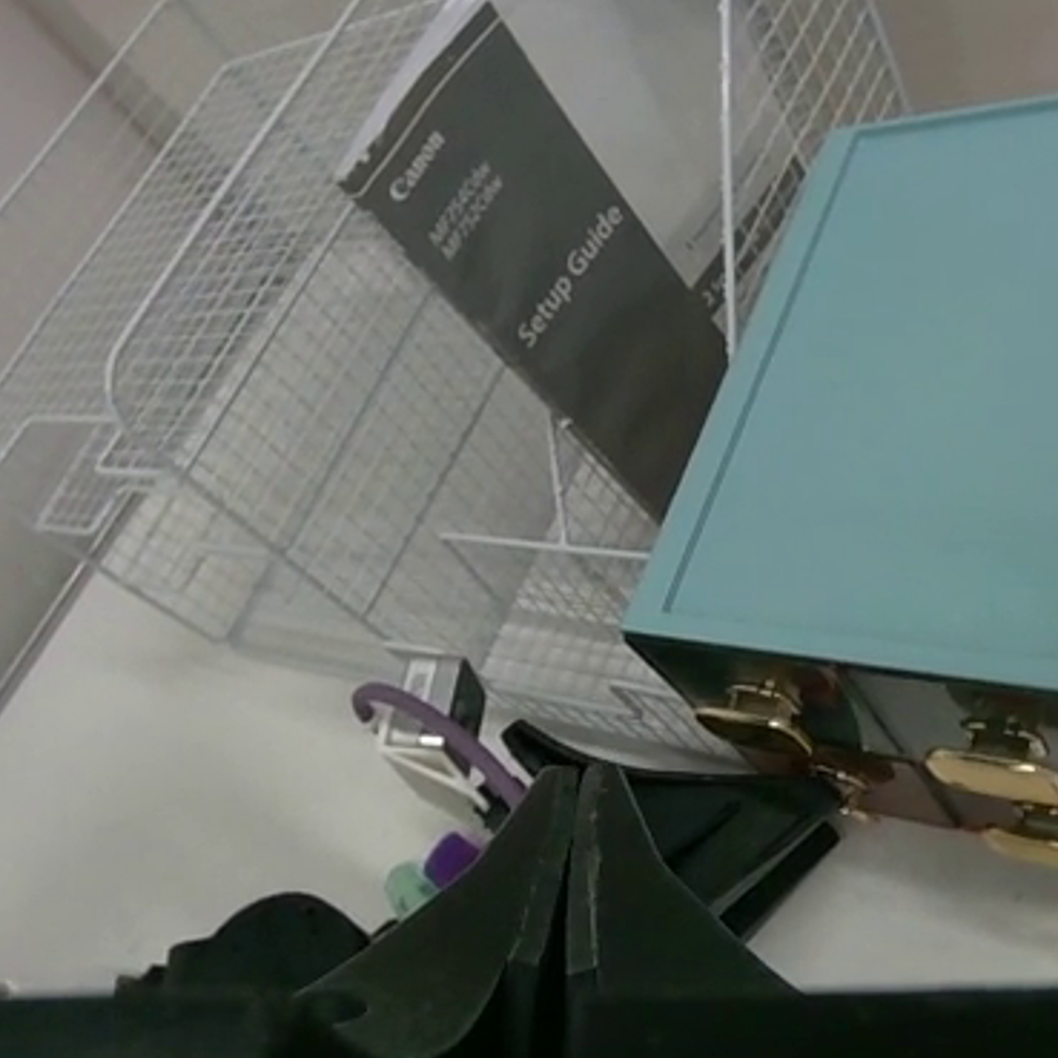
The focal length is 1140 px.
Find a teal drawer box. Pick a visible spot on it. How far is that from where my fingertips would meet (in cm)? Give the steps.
Where the fingertips would meet: pixel (585, 789), depth ≈ 14.9 cm
Teal drawer box: pixel (947, 526), depth ≈ 33.5 cm
Ahead = object depth - fingertip depth = 33.5 - 14.9 = 18.6 cm
Right of the fingertips ≈ 10.0 cm
Down from the fingertips ≈ -5.3 cm
Straight-line distance = sqrt(ahead^2 + right^2 + down^2) = sqrt(18.6^2 + 10.0^2 + (-5.3)^2) = 21.8 cm
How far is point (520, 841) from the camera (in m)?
0.11
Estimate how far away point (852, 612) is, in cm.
33.6
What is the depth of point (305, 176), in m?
0.74
